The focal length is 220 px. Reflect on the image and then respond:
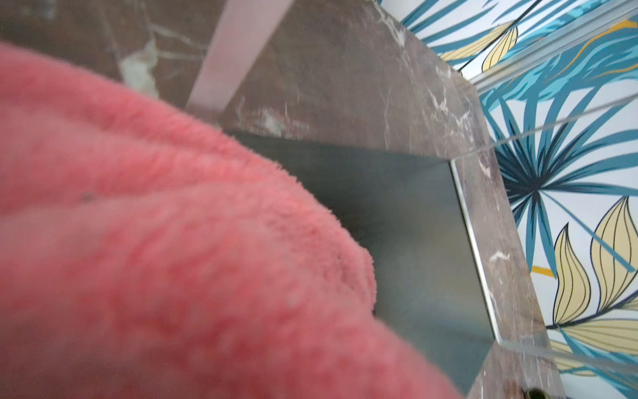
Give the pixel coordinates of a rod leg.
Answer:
[234,51]

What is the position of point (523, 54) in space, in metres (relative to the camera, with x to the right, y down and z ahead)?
(0.456, -0.302, 0.497)

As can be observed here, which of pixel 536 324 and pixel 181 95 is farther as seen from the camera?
pixel 536 324

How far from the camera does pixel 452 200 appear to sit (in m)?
0.288

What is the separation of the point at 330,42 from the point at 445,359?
0.273m

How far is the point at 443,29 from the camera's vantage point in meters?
0.377

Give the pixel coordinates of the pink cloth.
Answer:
(172, 258)

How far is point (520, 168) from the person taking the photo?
539 millimetres

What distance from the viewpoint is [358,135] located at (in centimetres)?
18.4

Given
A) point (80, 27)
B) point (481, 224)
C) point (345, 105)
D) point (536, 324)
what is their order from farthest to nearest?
point (536, 324), point (481, 224), point (345, 105), point (80, 27)

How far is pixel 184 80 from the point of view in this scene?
0.104 m

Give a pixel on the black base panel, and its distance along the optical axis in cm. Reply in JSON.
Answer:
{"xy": [397, 224], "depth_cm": 18.8}

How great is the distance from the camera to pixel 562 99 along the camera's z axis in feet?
1.570

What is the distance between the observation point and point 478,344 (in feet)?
0.800

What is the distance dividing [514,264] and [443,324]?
336 mm

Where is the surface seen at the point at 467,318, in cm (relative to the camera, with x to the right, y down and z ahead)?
(16.0, 12.1, 24.0)

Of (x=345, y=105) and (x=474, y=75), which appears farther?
(x=474, y=75)

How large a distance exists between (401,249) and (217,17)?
0.628 ft

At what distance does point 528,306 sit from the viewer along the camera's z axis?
422mm

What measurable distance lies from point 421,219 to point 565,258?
53.6 centimetres
